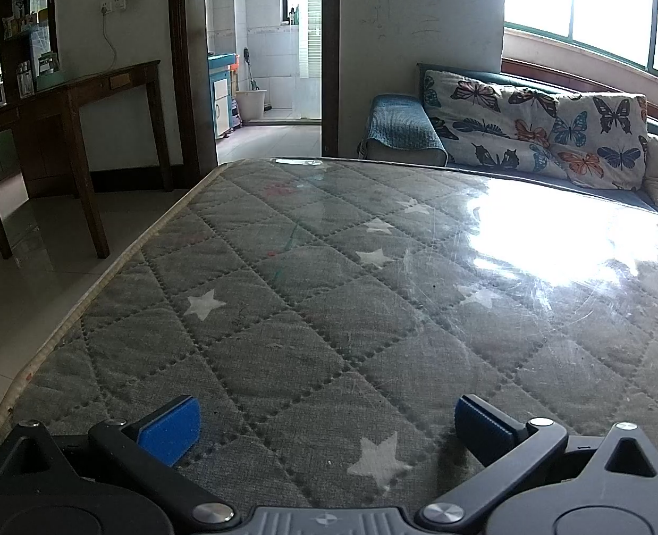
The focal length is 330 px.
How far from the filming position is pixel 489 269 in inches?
7.73

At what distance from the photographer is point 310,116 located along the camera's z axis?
2077 millimetres

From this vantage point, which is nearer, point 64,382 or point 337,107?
point 64,382

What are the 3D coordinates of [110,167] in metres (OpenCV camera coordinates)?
(-0.987, -0.464, 1.232)

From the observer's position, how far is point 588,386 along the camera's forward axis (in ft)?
0.398

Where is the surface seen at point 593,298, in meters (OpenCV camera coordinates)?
(0.178, 0.018, 0.172)

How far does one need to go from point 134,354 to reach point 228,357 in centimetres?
5.0

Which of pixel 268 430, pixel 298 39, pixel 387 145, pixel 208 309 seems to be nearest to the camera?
pixel 268 430

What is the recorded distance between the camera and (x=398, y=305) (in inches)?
6.74

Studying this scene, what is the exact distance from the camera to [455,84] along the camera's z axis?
0.995m

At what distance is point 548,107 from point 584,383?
122.9 centimetres

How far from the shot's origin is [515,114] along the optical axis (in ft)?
3.189

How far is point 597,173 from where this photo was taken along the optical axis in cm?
88.2

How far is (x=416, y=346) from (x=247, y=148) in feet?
5.522

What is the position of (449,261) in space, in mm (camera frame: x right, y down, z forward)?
(77, -4, 202)

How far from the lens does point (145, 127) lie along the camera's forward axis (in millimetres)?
1114

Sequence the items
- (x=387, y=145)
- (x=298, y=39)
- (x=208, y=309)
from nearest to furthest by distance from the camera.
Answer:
(x=208, y=309) → (x=387, y=145) → (x=298, y=39)

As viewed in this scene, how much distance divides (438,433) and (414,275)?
3.86 inches

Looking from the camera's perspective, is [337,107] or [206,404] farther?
[337,107]

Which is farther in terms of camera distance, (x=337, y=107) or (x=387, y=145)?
(x=337, y=107)

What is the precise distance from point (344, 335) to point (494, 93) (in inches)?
46.82

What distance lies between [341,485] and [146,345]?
113mm

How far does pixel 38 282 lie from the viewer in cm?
82.5
